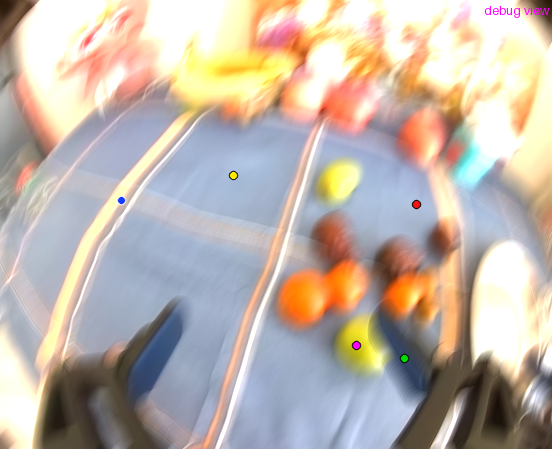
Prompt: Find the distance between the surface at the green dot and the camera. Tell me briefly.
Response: Maybe 2.6 inches.

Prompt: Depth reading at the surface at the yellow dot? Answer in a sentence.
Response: The surface at the yellow dot sits about 10.5 inches away.

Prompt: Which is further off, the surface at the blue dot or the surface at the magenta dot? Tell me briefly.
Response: Farther: the surface at the blue dot

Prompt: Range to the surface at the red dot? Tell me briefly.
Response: 9.8 inches, roughly.

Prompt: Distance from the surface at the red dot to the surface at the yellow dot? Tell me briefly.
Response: Close to 9.3 inches.

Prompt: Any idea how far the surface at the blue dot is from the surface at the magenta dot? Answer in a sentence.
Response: I get 12.2 inches.

